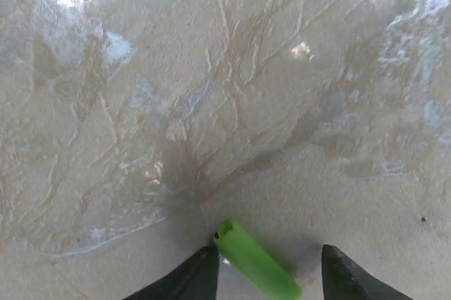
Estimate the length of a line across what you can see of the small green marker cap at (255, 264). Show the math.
True span ~ 1.2 cm
Edge pixels: (245, 275), (267, 253)
Span in pixels = sqrt((267 - 245)**2 + (275 - 253)**2) = 31 px
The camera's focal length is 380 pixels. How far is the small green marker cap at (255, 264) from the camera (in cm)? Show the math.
Depth = focal length * true span / span in pixels = 380 * 1.2 / 31 = 14.7 cm
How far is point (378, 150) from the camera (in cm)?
13.7
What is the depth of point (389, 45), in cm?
12.0
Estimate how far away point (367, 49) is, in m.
0.120
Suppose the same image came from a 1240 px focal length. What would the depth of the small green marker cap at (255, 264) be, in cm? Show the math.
Depth = focal length * true span / span in pixels = 1240 * 1.2 / 31 = 48.0 cm
